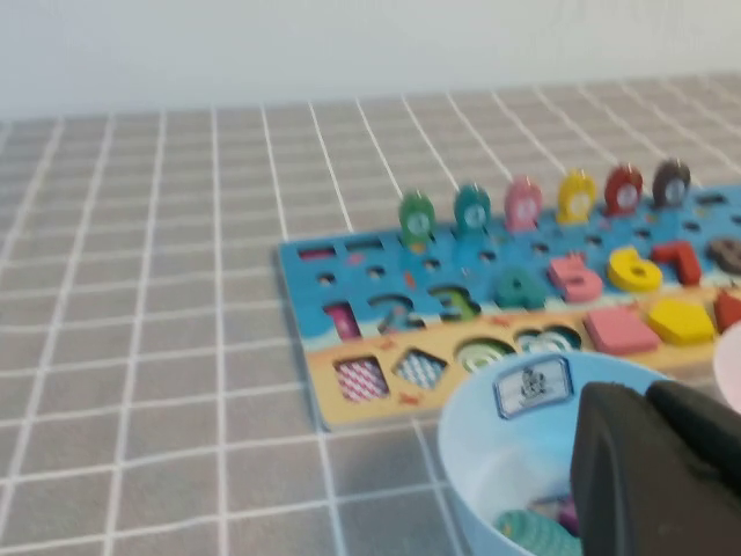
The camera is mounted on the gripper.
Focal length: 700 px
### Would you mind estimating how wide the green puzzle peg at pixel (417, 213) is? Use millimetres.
23 millimeters.

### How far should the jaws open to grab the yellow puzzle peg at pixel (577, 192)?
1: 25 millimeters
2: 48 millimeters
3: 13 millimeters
1: 25 millimeters

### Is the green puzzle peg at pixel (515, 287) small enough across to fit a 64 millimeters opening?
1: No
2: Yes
2: Yes

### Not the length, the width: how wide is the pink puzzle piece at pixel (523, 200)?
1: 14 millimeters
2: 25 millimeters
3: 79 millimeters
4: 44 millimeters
2: 25 millimeters

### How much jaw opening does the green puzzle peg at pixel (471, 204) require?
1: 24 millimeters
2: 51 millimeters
1: 24 millimeters

